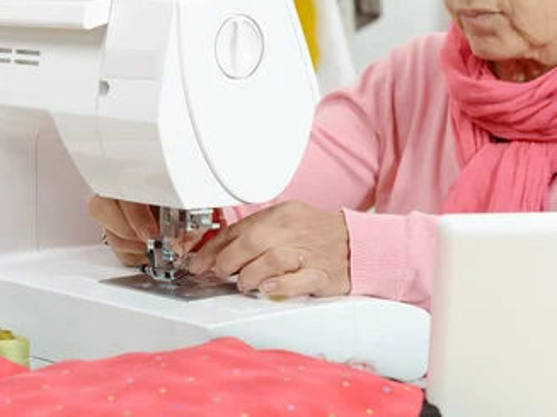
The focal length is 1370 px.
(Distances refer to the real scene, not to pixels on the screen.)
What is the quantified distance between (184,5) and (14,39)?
0.25 metres

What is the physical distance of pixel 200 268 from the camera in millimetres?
1493

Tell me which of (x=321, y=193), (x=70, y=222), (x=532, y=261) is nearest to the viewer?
(x=532, y=261)

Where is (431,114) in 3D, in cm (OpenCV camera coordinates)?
(23, -14, 202)

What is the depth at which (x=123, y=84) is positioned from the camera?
1350 mm

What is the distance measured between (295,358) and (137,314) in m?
0.31

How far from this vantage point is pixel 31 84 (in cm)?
145

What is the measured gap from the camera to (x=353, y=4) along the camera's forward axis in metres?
3.02

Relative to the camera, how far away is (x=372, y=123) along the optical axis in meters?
2.06

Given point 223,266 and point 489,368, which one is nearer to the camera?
point 489,368

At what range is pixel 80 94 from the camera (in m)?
1.40

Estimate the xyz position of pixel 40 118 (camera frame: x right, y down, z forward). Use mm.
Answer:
(-261, -99, 1487)

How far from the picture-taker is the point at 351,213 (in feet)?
5.12

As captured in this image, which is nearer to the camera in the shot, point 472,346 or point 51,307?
point 472,346

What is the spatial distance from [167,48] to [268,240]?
0.26m

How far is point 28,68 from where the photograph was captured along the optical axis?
1.45 metres

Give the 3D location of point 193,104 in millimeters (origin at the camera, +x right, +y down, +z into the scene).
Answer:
(-83, -101, 1322)

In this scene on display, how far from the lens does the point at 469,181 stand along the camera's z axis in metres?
1.87

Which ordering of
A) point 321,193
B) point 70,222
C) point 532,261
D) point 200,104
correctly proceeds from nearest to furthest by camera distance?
point 532,261
point 200,104
point 70,222
point 321,193

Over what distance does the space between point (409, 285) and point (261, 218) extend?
0.18 meters

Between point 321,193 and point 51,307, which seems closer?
point 51,307

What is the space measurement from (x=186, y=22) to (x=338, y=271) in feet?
1.09

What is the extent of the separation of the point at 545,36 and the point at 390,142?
1.14 ft
